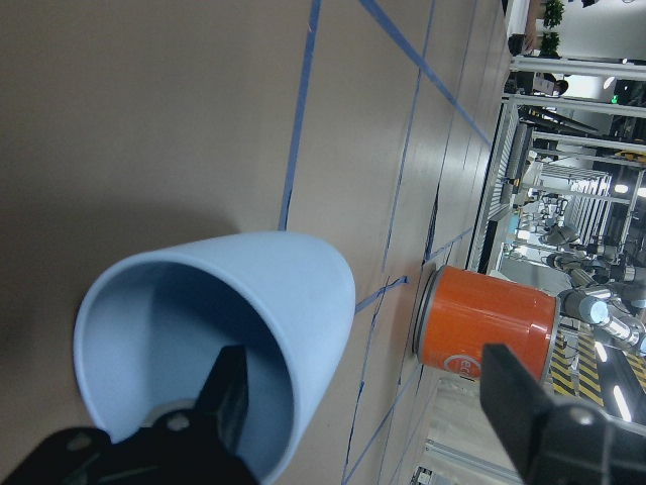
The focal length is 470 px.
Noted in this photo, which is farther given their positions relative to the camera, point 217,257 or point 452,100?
point 452,100

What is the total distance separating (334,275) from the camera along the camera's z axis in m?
0.199

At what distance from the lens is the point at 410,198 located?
0.547 m

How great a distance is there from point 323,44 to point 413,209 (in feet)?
1.095

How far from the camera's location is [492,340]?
0.712m

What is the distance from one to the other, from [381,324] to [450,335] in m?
0.237

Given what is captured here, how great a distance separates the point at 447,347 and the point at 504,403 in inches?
25.23

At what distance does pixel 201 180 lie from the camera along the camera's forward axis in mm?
195

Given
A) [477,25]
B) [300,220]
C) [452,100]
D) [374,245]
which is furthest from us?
[477,25]

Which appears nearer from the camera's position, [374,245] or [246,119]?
[246,119]

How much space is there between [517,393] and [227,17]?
0.172 meters

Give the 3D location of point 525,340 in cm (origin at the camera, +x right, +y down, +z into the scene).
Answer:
(29.6, 14.2, 69.3)

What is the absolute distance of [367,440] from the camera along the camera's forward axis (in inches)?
24.29

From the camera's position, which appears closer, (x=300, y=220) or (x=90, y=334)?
(x=90, y=334)

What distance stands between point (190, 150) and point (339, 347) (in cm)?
9.8

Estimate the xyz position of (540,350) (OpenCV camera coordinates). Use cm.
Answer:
(31.4, 15.5, 68.5)

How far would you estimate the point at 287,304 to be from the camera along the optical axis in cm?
15.0

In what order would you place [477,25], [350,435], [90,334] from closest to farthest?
[90,334]
[350,435]
[477,25]

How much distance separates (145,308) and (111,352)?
2.0 cm

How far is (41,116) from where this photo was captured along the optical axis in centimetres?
12.6

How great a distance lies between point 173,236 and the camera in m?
0.186

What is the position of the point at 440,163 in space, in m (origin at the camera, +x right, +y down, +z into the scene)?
(0.166, -0.117, 0.675)

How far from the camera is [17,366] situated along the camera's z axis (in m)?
0.135
